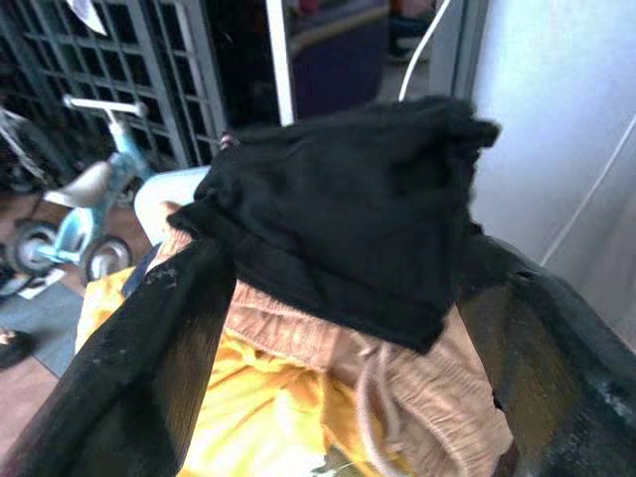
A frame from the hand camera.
Query: How far does the spot at x=473, y=127 lie from the point of view of this shot (m)? Round it. Leave out the unit.
Result: 0.23
Query: Is the spot at x=231, y=362 farther from the camera than the spot at x=355, y=164, or is it the other way around?
Result: spot at x=231, y=362
Query: Looking at this photo, what's the depth of the spot at x=591, y=321 (m)? Round it. Leave out the unit.
Result: 0.06
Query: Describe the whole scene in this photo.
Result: A gripper with two dark fingers holds up a piece of black fabric above a pile of yellow and tan cloth. To the left is a small tricycle on the floor beside a dark grid-like panel. A pale, smooth surface stands on the right.
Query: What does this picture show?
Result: It shows a gripper's view of dark fabric being held over other crumpled cloth in a cluttered indoor space.
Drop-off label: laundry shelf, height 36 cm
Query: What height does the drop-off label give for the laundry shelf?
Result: The label gives a height of 36 cm.
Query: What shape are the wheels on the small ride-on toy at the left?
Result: Round
Query: Could you check which is nearer to the camera, the black garment near x=348, y=229 or the spot at x=570, y=143?
Result: black garment near x=348, y=229
